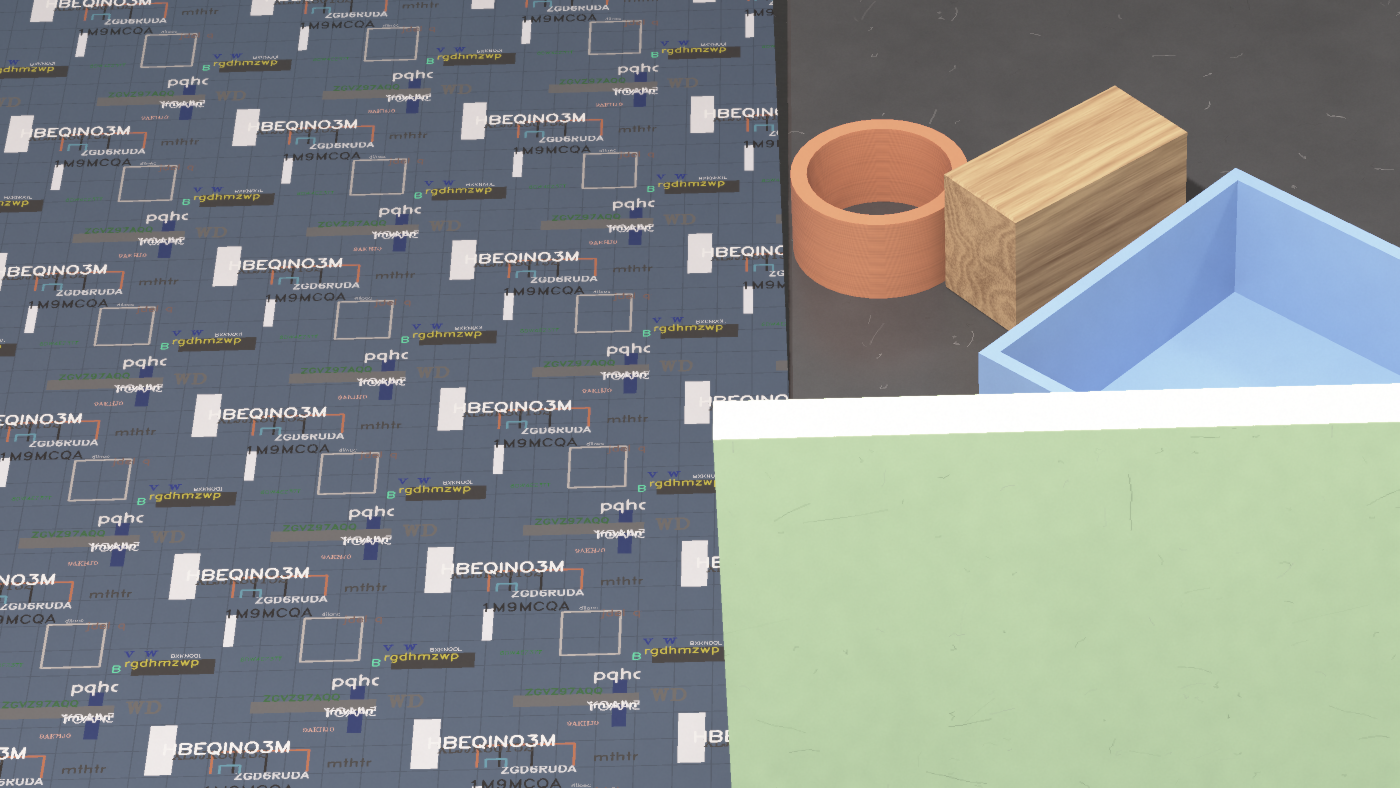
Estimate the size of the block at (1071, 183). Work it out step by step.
True size: about 13.9 cm
Endpoints: (946, 274), (1164, 117)
Size in the image = sqrt((1164 - 946)^2 + (274 - 117)^2) = 269 px
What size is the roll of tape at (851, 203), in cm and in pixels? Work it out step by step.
True size: about 8.1 cm
Endpoints: (791, 193), (944, 220)
Size in the image = sqrt((944 - 791)^2 + (220 - 193)^2) = 155 px
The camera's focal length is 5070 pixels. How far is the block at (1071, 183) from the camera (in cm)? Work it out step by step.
Distance from the camera = focal length * true size / size in the image = 5070 * 13.9 / 269 = 262.0 cm
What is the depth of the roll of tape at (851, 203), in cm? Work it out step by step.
Distance from the camera = focal length * true size / size in the image = 5070 * 8.1 / 155 = 264.9 cm
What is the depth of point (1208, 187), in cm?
258.3
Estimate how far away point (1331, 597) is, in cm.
173.2
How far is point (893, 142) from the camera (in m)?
2.686
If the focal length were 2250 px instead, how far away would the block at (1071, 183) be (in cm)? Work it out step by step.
Distance from the camera = focal length * true size / size in the image = 2250 * 13.9 / 269 = 116.3 cm
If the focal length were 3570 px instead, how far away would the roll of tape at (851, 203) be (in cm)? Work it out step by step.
Distance from the camera = focal length * true size / size in the image = 3570 * 8.1 / 155 = 186.6 cm
